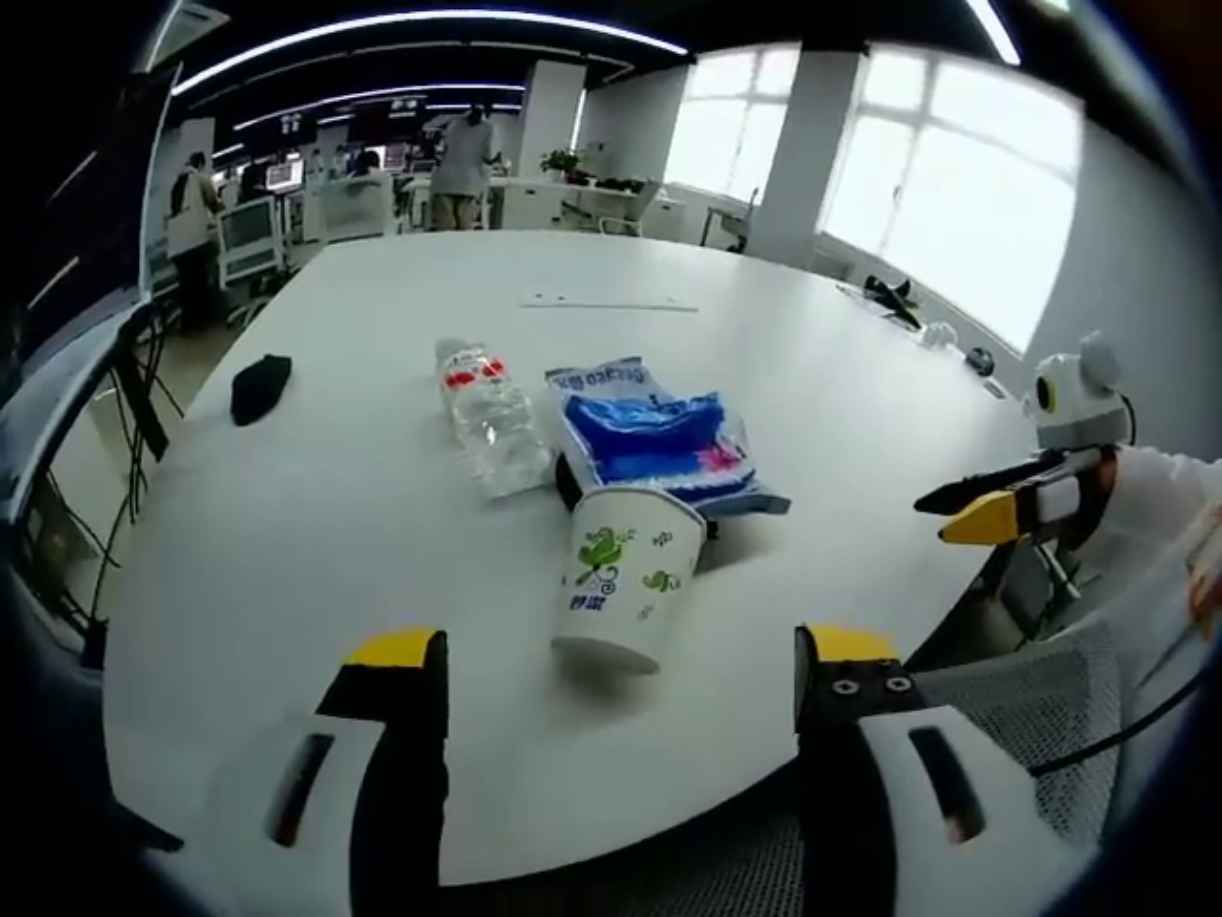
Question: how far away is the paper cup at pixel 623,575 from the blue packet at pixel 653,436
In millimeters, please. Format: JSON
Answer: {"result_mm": 116}

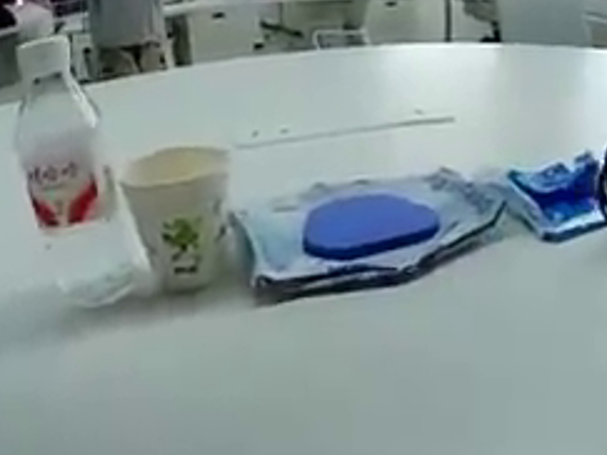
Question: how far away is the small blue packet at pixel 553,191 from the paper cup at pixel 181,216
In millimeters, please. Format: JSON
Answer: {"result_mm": 317}

